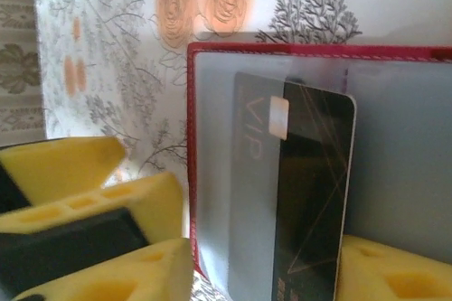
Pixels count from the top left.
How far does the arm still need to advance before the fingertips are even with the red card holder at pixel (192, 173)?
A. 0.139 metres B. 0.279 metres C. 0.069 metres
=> C.
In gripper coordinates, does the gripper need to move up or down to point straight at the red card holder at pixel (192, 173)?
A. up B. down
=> B.
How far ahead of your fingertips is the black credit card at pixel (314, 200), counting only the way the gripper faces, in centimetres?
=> 0.7 centimetres.
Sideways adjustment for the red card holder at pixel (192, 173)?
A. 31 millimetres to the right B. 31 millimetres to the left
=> B.
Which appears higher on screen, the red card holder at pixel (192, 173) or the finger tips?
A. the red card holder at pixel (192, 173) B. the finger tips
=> A.
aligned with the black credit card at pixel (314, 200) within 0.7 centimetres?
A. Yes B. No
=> B.
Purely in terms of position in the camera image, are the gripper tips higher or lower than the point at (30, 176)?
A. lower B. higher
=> A.
